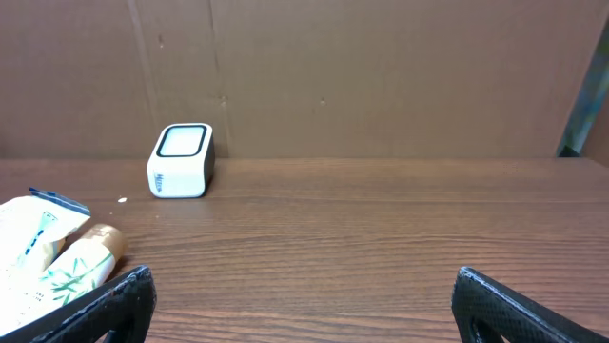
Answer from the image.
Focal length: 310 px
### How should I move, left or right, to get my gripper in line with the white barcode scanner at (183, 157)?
Left.

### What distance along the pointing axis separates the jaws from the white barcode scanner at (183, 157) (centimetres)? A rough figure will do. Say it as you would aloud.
Thirty-eight centimetres.

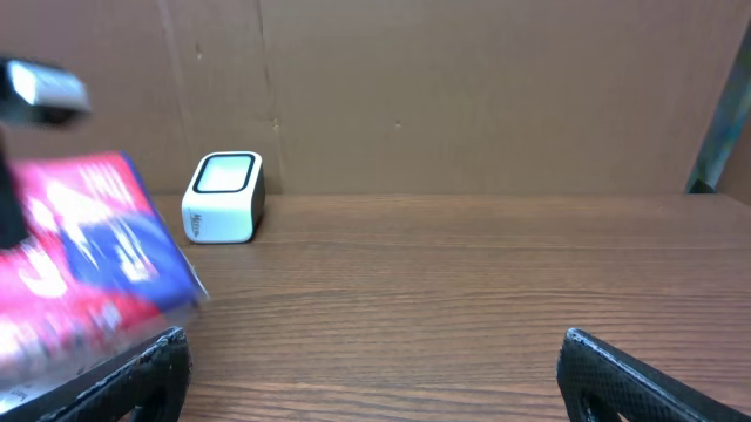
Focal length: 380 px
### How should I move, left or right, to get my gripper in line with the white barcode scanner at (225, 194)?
Left.

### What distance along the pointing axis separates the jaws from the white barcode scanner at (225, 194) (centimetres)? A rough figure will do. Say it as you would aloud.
Thirty-eight centimetres.

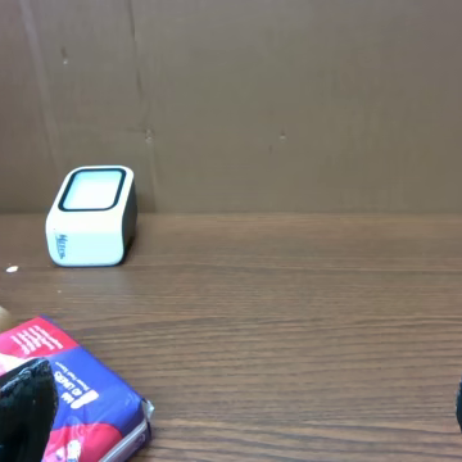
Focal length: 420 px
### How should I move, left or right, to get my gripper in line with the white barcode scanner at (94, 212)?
Left.

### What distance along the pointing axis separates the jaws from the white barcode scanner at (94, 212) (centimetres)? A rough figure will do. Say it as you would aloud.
Thirty-eight centimetres.

